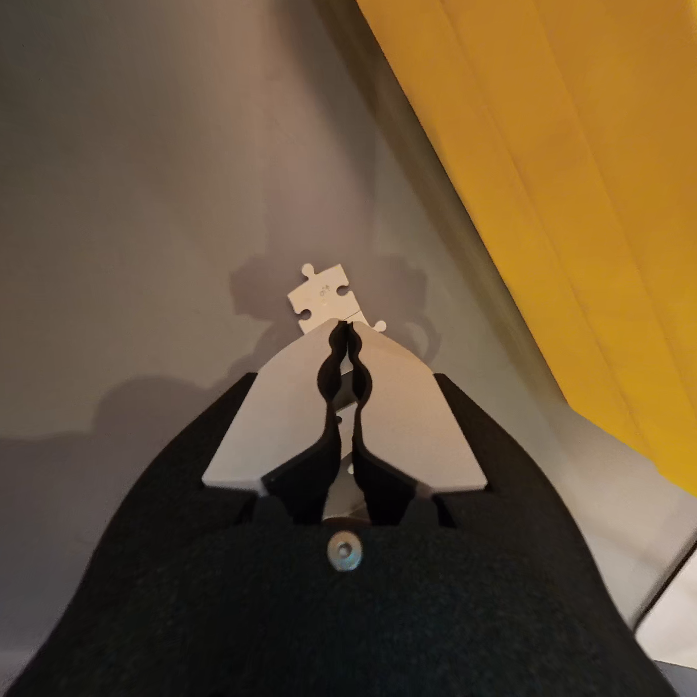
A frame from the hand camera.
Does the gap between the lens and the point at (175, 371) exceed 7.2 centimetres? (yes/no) yes
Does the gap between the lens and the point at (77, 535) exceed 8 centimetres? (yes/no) yes
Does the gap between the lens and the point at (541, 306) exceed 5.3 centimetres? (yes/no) yes
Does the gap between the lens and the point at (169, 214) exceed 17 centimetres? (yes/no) no
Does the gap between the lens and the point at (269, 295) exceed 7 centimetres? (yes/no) yes
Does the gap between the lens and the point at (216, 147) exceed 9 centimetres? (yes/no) yes
